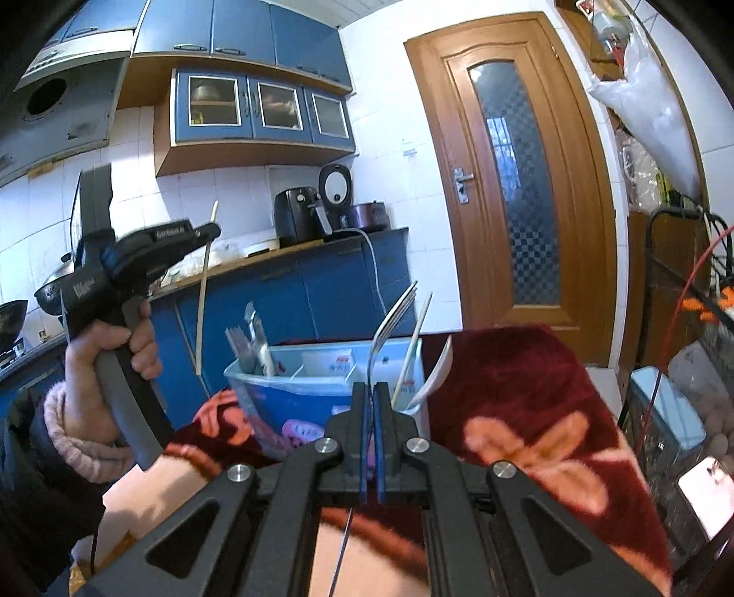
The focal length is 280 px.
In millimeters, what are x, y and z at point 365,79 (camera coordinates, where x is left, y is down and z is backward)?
(15, -1455, -1249)

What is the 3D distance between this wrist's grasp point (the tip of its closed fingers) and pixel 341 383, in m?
0.076

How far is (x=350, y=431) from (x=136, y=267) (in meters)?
0.165

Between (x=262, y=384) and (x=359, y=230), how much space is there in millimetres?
1127

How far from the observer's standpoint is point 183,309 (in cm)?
64.7

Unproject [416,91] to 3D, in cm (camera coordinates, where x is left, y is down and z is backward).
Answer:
(-26.5, -123.4, -113.9)

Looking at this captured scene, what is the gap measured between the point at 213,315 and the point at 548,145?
150.2 cm

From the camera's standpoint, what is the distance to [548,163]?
0.945 meters

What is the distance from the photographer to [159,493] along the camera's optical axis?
212 mm

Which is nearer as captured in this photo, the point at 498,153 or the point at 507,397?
the point at 507,397

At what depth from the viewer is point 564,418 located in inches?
9.13

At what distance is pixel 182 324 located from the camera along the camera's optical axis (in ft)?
2.125

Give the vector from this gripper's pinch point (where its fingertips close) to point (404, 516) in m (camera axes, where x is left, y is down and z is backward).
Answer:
(-0.028, 0.119, -0.053)

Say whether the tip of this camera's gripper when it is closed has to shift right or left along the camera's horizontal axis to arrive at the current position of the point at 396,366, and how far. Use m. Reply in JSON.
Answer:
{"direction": "right", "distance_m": 0.025}

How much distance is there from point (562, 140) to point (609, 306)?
31.80 inches

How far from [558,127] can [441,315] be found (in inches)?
48.19

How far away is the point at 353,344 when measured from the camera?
0.875ft

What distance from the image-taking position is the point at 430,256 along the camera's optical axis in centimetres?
150.2

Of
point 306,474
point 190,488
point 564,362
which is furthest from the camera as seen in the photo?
point 564,362

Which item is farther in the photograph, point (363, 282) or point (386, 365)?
point (363, 282)

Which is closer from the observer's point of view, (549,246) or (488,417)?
(488,417)

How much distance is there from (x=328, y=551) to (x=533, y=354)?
36.0 cm

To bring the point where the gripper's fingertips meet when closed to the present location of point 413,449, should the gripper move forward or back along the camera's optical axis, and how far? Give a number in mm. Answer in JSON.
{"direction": "back", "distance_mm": 52}

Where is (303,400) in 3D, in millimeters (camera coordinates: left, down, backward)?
(49, 61, -203)

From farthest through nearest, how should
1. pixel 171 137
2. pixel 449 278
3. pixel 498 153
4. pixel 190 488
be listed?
pixel 449 278, pixel 498 153, pixel 171 137, pixel 190 488

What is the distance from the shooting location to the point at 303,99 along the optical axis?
1.117 m

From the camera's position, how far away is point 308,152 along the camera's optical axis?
1.306 m
